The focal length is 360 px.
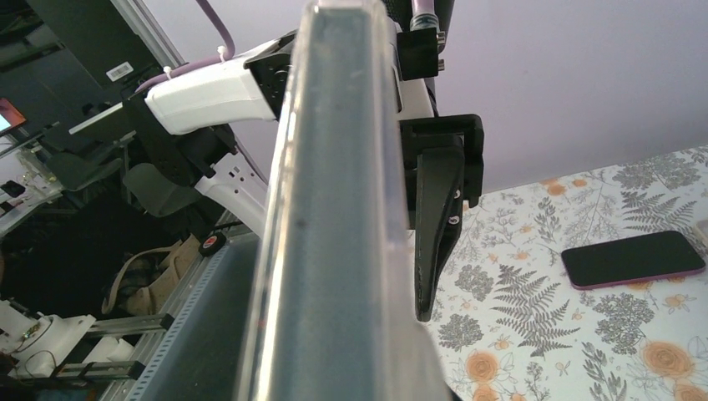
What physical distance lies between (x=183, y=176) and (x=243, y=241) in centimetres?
54.0

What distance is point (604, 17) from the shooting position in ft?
1.77

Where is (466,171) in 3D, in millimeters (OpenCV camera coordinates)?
(65, -19, 211)

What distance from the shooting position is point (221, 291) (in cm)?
83.0

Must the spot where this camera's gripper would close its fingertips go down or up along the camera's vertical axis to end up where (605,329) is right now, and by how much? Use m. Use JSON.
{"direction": "down", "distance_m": 0.120}

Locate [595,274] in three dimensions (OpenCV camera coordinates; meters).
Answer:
(0.328, 0.096, 0.485)

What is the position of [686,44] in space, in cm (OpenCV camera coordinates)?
(50.4, -24.2, 54.2)

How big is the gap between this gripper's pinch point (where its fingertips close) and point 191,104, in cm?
34.3

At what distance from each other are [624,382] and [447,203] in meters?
0.39

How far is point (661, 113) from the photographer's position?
1.999ft

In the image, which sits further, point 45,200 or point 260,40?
point 45,200

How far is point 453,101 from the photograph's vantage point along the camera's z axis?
26.15 inches

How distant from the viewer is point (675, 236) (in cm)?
47.7

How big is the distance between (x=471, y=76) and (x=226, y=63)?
456mm

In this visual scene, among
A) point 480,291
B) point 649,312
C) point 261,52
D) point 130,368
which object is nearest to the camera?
point 261,52

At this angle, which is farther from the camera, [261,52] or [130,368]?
[130,368]

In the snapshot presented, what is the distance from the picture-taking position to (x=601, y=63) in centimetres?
57.8

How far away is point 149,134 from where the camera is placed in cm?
41.3

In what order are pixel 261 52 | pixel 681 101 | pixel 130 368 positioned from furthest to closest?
pixel 130 368, pixel 681 101, pixel 261 52

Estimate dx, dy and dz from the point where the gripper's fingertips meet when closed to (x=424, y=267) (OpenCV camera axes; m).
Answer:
(0.028, -0.006, 0.062)

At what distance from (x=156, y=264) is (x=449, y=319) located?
1231 mm

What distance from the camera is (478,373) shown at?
460mm

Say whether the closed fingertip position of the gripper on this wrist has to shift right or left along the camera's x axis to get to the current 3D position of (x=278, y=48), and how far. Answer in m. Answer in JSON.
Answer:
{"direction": "left", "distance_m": 0.065}

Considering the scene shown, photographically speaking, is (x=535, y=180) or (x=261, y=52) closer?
(x=261, y=52)

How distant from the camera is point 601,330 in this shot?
43.7 cm

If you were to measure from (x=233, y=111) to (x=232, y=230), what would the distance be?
753 millimetres

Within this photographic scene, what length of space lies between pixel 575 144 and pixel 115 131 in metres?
1.07
